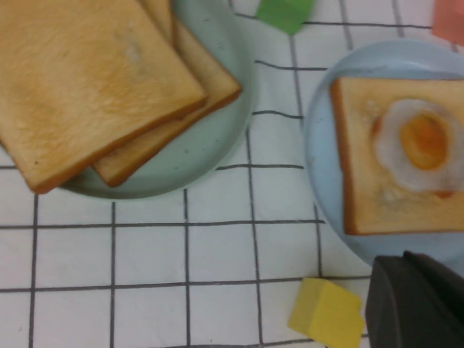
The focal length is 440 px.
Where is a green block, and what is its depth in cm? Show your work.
Location: (290, 15)
Edges: (257, 17), (308, 17)
Span in pixels = 308 - 257 = 51 px
Actual span: about 4.0 cm
Distance from the camera = focal length * actual span / span in pixels = 440 * 4.0 / 51 = 34.5 cm
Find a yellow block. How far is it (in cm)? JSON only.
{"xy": [325, 318], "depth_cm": 26.7}
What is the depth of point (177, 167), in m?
0.302
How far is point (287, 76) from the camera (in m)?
0.339
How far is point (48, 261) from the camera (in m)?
0.277
